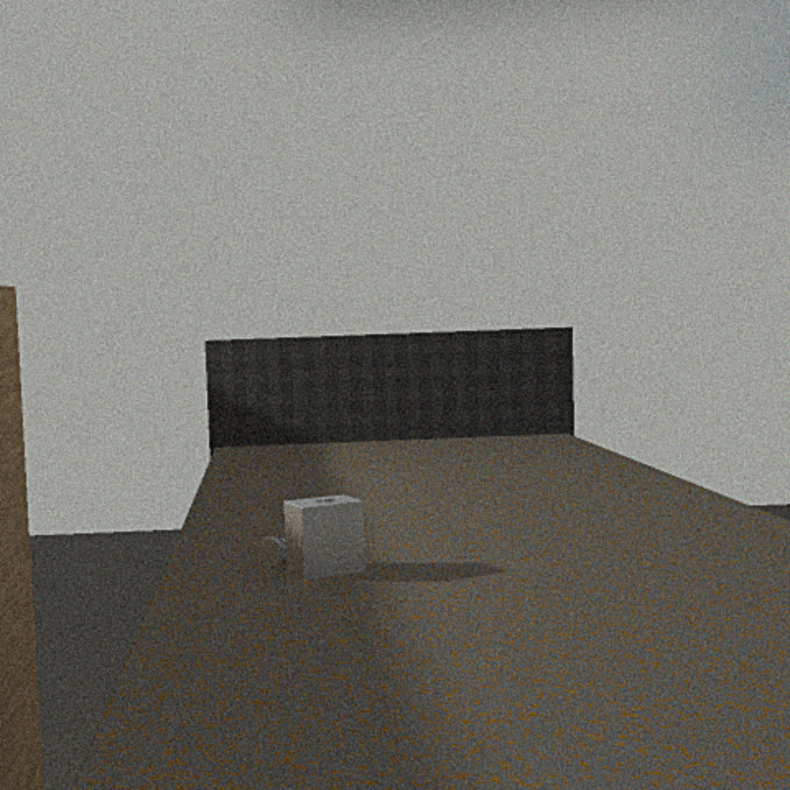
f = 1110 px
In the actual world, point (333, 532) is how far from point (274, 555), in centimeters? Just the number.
7.5
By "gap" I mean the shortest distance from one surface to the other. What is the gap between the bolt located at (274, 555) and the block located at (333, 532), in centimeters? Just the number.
1.2
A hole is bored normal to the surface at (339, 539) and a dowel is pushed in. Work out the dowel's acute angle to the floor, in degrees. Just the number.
0
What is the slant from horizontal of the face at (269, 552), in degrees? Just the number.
89
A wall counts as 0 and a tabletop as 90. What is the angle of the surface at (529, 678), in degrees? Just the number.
90
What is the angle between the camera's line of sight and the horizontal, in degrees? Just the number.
4
